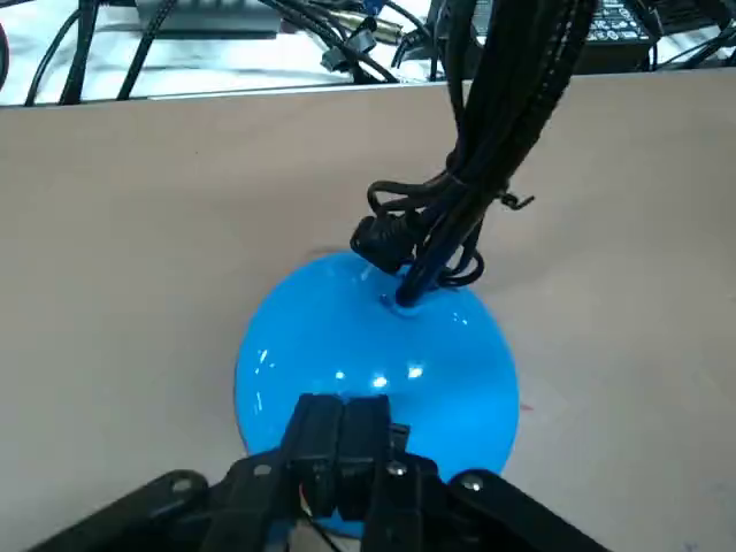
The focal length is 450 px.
Distance of pixel (198, 292) from the lens? (in inches) Round it. Just the number.
9
distance camera pixel (710, 67)
(in inches) Round it. Just the number.
17
What's the distance to pixel (200, 340) from the camera position? (in inches) Round it. Just the number.
8
Is pixel (656, 484) farther from the camera than pixel (346, 158), or is it the other way around?
pixel (346, 158)
So how far away from us is pixel (711, 460) in this picture? (in inches) Round it. Just the number.
9
From the camera, how far is pixel (418, 368)? (in inches) Round it. Just the number.
9
